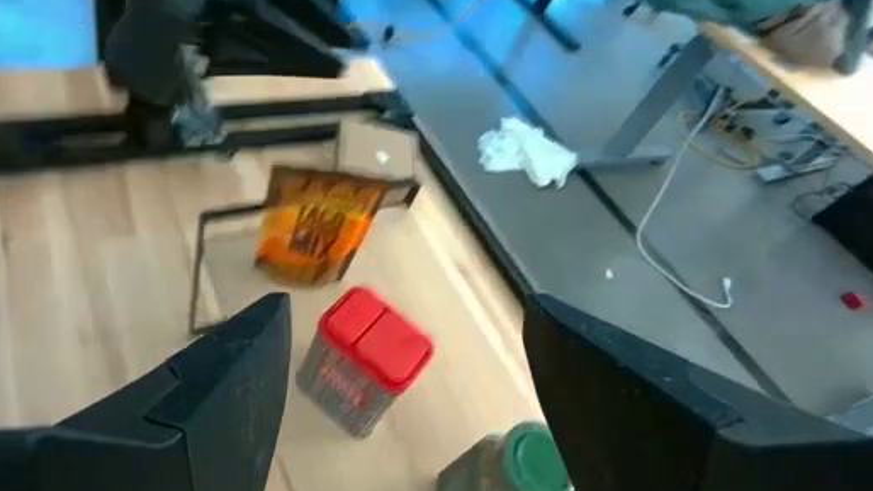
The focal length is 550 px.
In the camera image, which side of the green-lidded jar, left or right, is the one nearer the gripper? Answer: Left
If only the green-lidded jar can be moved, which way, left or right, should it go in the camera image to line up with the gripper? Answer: Left
